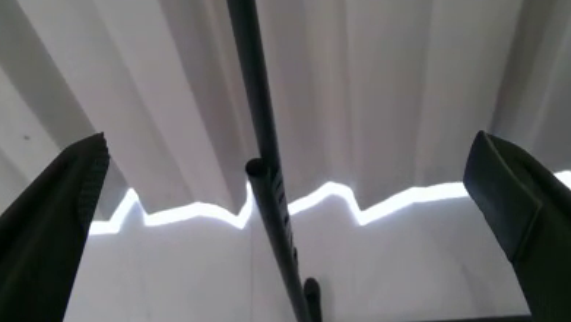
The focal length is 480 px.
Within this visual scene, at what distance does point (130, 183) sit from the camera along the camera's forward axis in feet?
3.972

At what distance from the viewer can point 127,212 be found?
130.2 cm

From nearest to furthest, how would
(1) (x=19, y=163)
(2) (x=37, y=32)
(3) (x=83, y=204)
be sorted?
(3) (x=83, y=204)
(2) (x=37, y=32)
(1) (x=19, y=163)

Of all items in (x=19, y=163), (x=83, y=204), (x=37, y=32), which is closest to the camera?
(x=83, y=204)

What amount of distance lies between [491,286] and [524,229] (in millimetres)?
1059

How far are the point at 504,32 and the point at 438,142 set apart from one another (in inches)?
12.11

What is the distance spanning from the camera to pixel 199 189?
1252mm

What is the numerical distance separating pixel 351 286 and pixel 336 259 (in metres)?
0.074

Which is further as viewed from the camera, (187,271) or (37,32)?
(187,271)

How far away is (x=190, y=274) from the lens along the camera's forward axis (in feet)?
3.927

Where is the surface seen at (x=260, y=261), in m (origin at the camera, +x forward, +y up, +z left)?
(1.204, -0.253, 0.065)

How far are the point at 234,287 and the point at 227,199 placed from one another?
23.0cm

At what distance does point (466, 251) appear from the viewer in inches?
46.40

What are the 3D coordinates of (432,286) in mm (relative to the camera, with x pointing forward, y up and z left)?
(1144, -294, -344)

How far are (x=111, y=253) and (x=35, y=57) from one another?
56.5 cm

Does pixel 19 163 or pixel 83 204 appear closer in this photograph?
pixel 83 204

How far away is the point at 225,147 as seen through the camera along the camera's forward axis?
113.6 cm

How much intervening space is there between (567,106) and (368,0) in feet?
1.800

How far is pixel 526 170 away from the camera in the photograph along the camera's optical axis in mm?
190

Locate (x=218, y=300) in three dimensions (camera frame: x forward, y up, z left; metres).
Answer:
(1.155, -0.342, 0.166)

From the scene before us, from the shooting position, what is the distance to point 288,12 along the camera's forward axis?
872 mm

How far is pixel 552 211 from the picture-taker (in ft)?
0.562

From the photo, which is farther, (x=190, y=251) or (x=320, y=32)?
(x=190, y=251)
